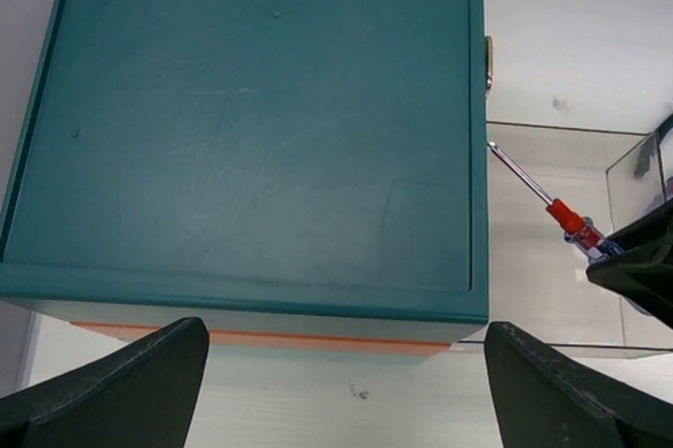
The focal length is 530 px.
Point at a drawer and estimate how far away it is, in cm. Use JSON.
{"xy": [545, 288], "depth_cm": 48.3}
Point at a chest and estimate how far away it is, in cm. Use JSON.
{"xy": [251, 115], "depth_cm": 25.6}
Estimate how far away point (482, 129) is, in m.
0.262
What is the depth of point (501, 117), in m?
0.529
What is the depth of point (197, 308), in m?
0.233
